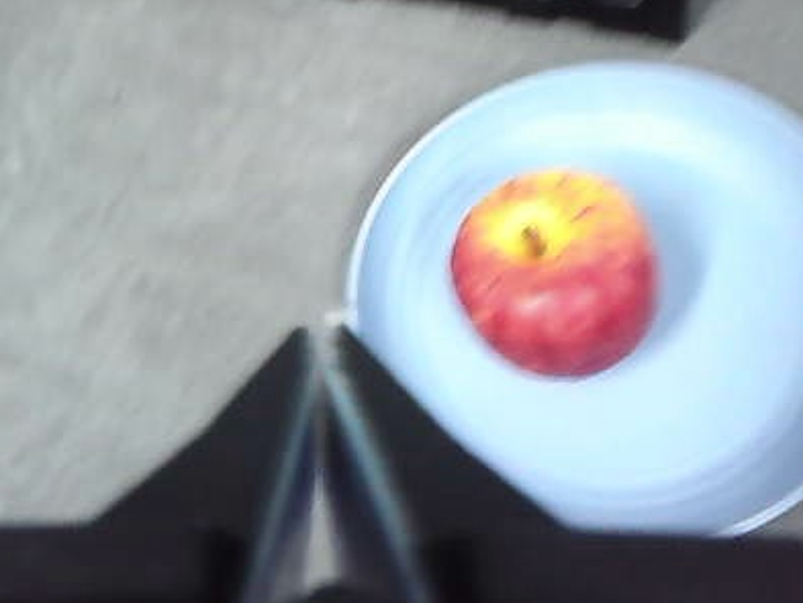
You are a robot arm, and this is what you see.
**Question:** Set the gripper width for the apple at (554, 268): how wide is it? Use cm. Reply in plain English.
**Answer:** A gripper closing on the apple at (554, 268) needs an opening of about 7.0 centimeters.

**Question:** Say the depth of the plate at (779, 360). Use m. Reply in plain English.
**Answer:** The plate at (779, 360) lies at roughly 0.342 meters from the camera.

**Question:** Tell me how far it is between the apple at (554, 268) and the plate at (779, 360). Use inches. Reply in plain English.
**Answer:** The plate at (779, 360) lies at a distance from the apple at (554, 268) of about 4.0 inches.

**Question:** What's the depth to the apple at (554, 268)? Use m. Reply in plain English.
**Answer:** The camera sees the apple at (554, 268) at a depth of 0.313 meters.

